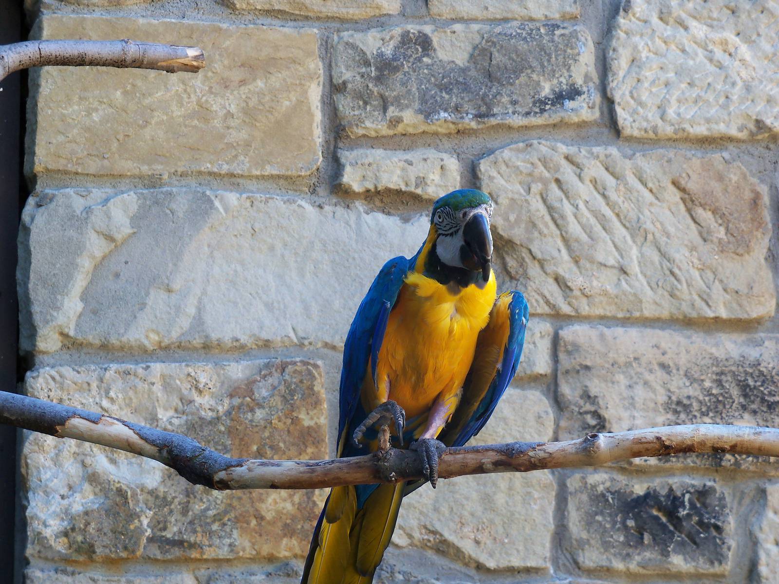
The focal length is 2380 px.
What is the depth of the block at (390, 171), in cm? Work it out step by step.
Edges: (339, 168), (460, 177)
True size: about 15.1 cm
Apparent size = sqrt((460 - 339)^2 + (177 - 168)^2) = 121 px
Distance from the camera = focal length * true size / apparent size = 2380 * 15.1 / 121 = 297.0 cm
